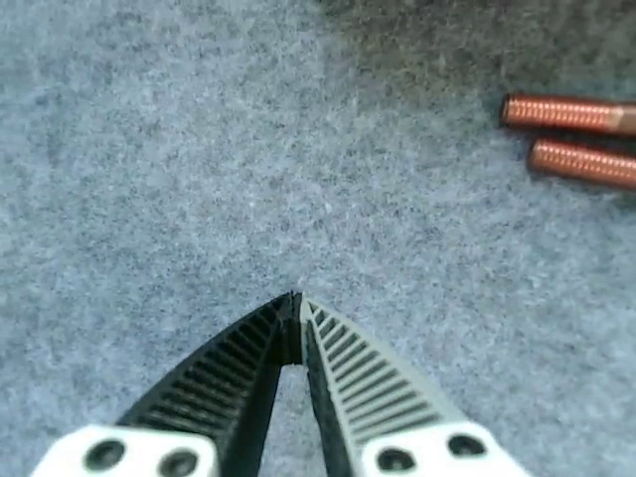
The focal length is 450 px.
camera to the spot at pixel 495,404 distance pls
roughly 12.7 centimeters
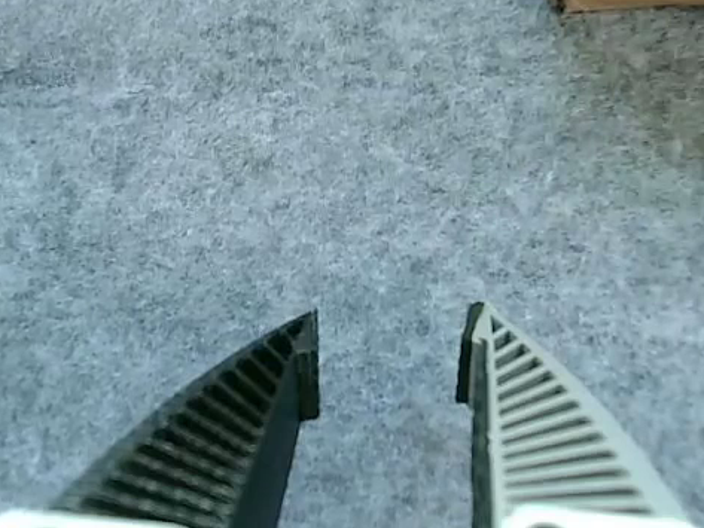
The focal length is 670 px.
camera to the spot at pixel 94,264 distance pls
roughly 15.6 centimeters
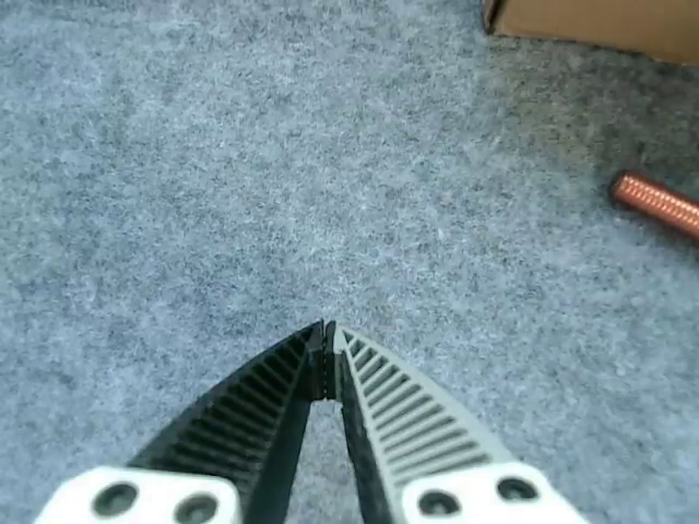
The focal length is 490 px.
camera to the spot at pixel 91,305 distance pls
roughly 14.4 centimeters
